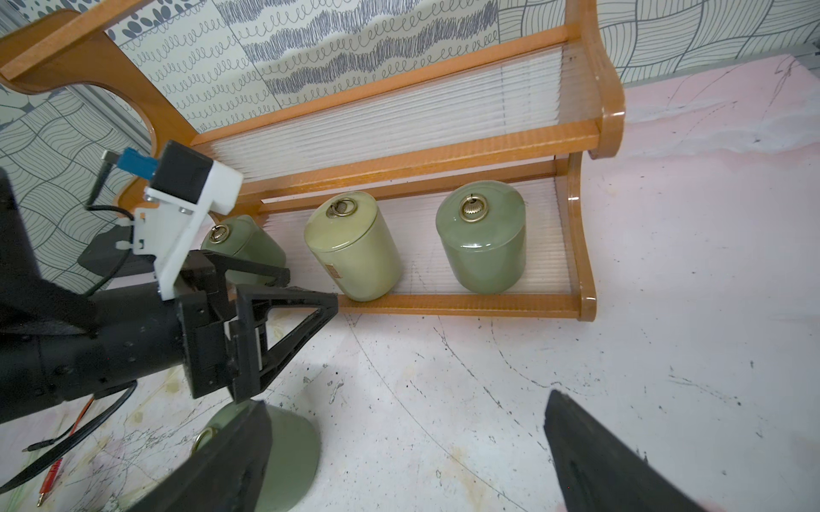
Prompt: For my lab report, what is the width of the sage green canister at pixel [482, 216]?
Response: 0.068 m

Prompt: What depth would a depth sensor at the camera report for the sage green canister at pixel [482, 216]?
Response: 0.229 m

